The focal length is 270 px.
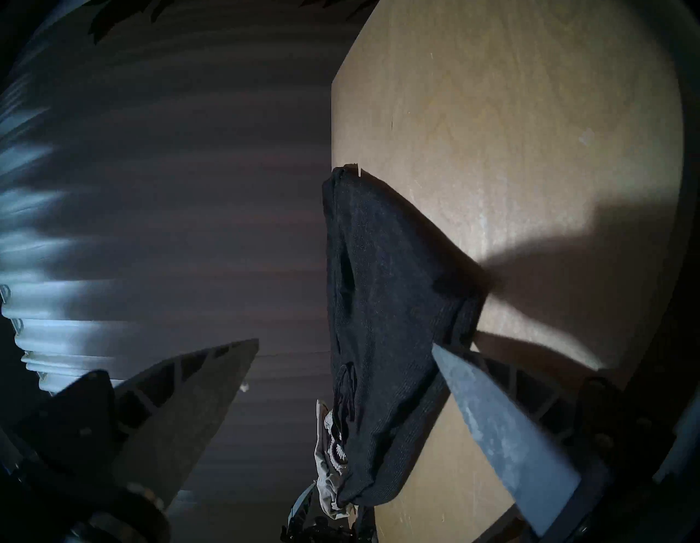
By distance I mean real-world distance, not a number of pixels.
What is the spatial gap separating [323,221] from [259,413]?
121.3 cm

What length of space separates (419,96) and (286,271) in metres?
1.113

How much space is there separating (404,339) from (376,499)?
23.6cm

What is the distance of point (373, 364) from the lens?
0.276 metres

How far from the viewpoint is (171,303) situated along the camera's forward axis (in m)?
1.197

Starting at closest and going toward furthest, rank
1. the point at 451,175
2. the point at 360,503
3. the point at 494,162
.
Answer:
1. the point at 494,162
2. the point at 451,175
3. the point at 360,503

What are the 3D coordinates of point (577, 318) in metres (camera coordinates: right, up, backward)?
(0.066, -0.014, -0.067)

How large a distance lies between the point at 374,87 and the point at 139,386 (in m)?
0.285

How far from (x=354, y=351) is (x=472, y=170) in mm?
310

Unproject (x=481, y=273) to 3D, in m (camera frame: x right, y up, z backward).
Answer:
(0.059, -0.001, -0.112)

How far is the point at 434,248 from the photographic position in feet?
0.453

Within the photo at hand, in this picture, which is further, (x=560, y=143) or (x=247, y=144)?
(x=247, y=144)

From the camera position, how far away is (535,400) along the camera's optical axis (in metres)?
0.064

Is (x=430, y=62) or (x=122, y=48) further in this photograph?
(x=122, y=48)

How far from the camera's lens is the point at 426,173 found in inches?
6.08

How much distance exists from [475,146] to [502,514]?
0.163 m

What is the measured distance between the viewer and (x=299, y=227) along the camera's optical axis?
3.735ft

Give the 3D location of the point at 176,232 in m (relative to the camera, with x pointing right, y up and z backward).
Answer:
(-0.718, 0.159, -1.069)

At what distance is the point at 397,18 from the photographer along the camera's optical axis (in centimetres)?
16.8

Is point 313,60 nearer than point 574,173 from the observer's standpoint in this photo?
No

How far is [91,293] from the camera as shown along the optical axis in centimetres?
111.9

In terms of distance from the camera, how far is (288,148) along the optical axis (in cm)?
100.0

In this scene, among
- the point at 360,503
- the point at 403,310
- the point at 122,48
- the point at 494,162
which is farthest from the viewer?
the point at 122,48
